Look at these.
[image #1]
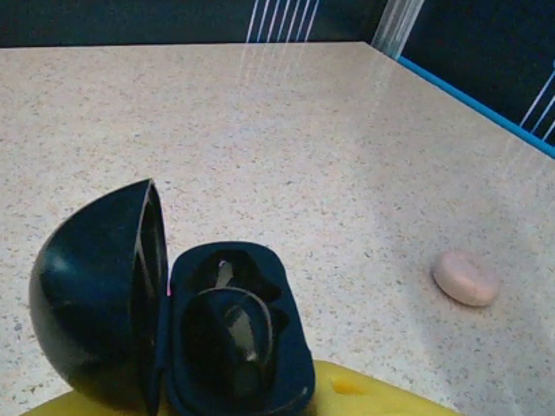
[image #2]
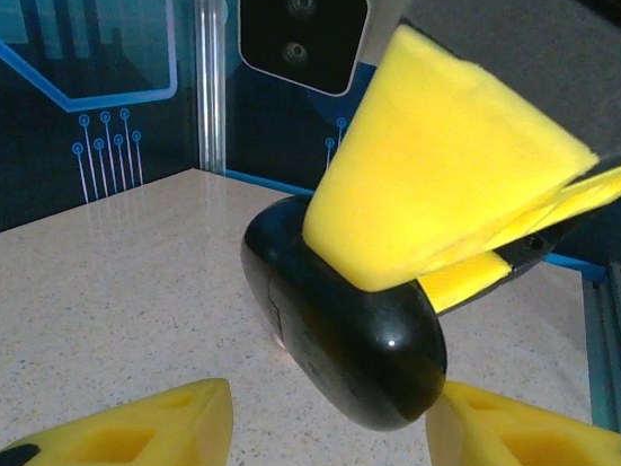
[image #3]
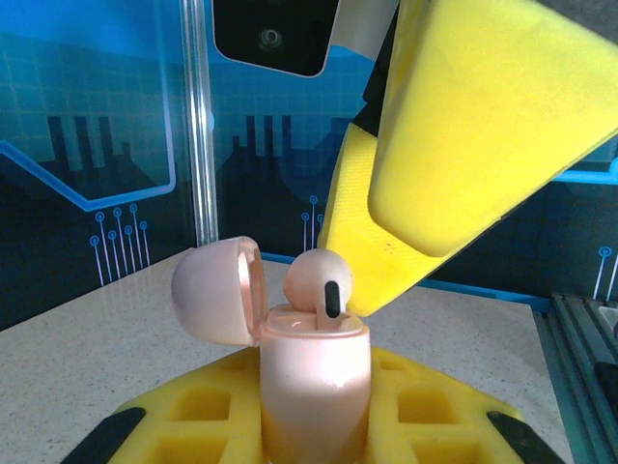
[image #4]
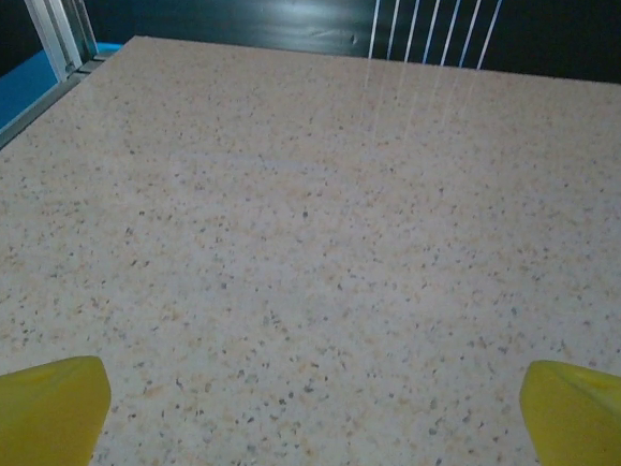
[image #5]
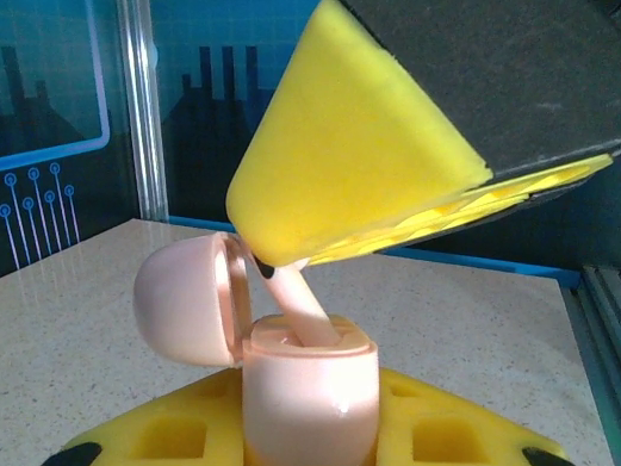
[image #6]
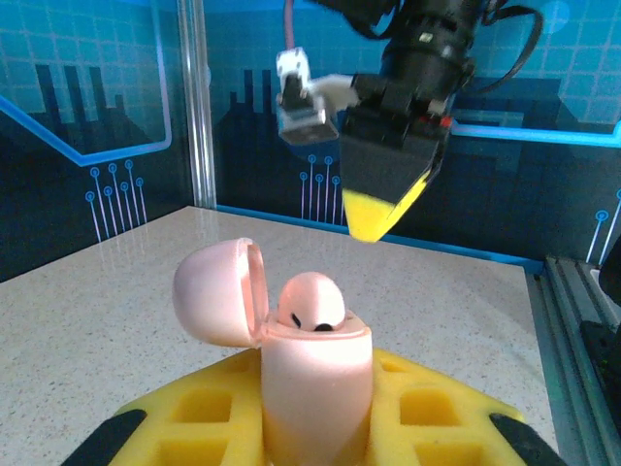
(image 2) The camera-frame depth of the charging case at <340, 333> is 6.3 centimeters.
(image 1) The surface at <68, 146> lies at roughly 41.2 centimeters from the camera.
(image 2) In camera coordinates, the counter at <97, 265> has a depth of 52.8 centimeters.
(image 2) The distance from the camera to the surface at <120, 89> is 70.2 centimeters.
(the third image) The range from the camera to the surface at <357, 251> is 10.1 centimeters.
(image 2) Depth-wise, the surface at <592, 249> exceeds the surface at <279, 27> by 49.3 centimeters.
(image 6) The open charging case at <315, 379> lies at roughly 5.9 centimeters from the camera.
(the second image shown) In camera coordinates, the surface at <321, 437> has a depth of 32.8 centimeters.
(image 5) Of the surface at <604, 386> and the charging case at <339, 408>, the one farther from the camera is the surface at <604, 386>.
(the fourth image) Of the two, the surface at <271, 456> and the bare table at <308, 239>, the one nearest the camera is the surface at <271, 456>.
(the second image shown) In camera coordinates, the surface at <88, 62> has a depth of 64.3 centimeters.
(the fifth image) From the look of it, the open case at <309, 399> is 5.9 centimeters from the camera.
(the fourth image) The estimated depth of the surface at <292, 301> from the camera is 21.3 centimeters.
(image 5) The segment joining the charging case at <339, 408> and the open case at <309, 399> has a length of 0.4 centimeters.
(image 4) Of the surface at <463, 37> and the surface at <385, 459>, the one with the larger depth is the surface at <463, 37>.
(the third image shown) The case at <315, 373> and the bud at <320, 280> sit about 1.8 centimeters from each other.
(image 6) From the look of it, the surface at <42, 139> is 56.7 centimeters from the camera.
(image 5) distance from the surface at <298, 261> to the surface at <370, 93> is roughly 3.3 centimeters
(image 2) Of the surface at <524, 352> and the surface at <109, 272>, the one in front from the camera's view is the surface at <524, 352>.
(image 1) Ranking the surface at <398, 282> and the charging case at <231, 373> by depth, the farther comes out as the surface at <398, 282>.
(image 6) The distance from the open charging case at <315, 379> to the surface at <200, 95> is 85.9 centimeters.
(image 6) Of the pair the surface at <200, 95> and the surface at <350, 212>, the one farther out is the surface at <200, 95>.
